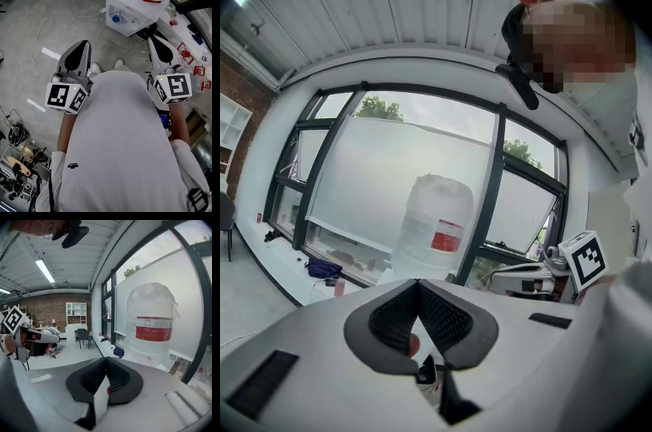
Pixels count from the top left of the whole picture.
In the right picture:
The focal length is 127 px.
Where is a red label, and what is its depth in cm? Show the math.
Location: (446, 240)
Edges: (443, 251), (451, 223)
Size in the image = √((451 - 443)² + (251 - 223)²) = 29 px
Actual size ≈ 9.6 cm
Depth = focal length × actual size / size in the image = 127 × 9.6 / 29 = 42.0 cm
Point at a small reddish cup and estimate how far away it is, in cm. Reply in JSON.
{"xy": [340, 286], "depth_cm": 78.2}
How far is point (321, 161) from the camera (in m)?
1.08
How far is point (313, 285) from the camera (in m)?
0.74
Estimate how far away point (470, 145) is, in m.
1.04
